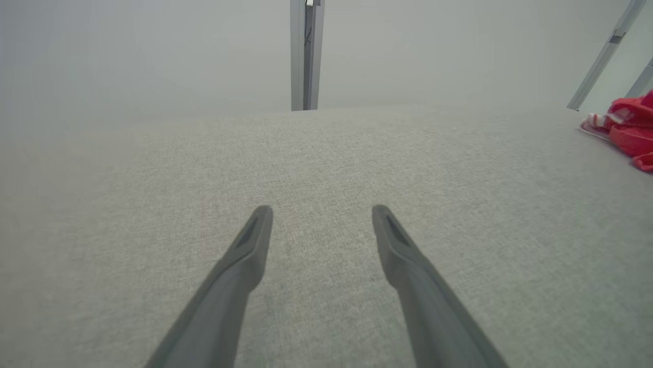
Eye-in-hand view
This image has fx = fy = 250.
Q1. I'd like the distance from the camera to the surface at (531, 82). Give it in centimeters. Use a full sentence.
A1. The estimated depth of the surface at (531, 82) from the camera is 80.2 centimeters.

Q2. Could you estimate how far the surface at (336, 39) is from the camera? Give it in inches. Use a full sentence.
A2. In this image, the depth of the surface at (336, 39) is roughly 22.2 inches.

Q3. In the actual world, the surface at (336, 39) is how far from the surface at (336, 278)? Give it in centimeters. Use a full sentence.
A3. The surface at (336, 39) and the surface at (336, 278) are 56.8 centimeters apart.

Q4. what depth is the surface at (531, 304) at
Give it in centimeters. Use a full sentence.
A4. The z-distance from the camera to the surface at (531, 304) is 12.3 centimeters.

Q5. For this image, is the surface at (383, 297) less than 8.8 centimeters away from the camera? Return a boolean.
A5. false

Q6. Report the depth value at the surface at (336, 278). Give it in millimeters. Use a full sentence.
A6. From the lens, the surface at (336, 278) is about 126 millimeters away.

